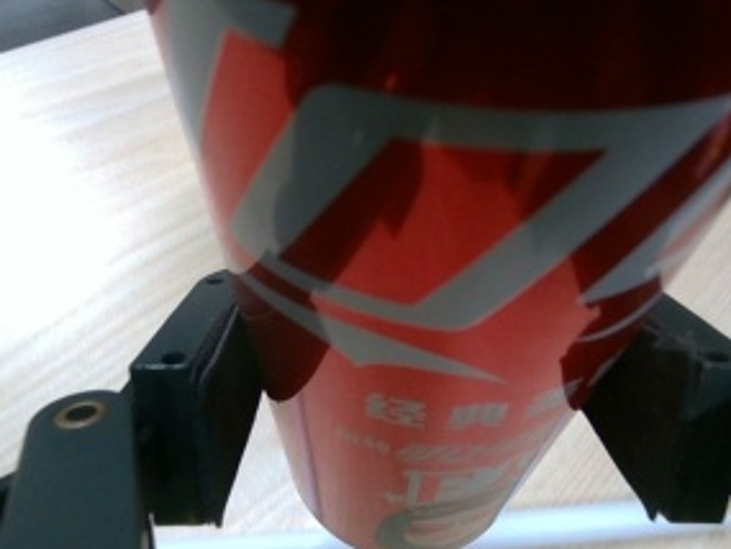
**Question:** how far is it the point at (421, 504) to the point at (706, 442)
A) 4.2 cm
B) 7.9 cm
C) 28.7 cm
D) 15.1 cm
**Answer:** A

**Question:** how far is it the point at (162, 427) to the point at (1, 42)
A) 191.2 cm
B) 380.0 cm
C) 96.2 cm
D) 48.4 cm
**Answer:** A

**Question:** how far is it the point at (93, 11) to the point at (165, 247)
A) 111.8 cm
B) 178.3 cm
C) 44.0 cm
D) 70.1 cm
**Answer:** B

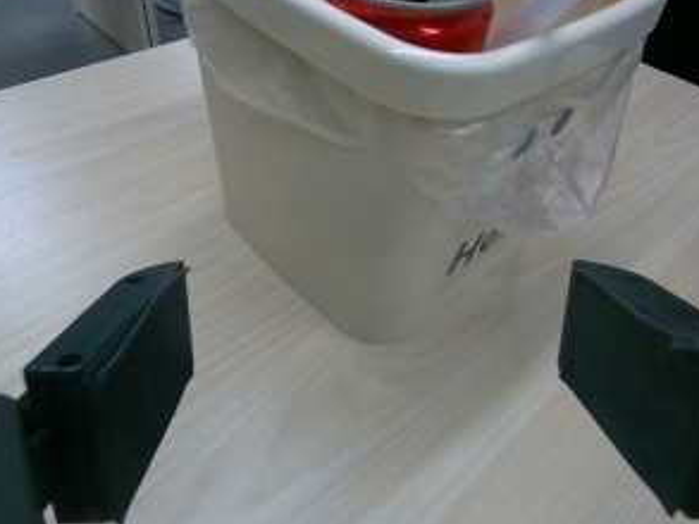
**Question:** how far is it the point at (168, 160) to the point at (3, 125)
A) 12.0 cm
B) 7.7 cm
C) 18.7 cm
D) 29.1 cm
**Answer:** A

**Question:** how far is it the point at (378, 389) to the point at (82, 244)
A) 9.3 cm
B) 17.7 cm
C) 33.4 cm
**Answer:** B

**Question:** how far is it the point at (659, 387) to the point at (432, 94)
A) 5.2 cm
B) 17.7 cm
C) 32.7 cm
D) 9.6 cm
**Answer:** D

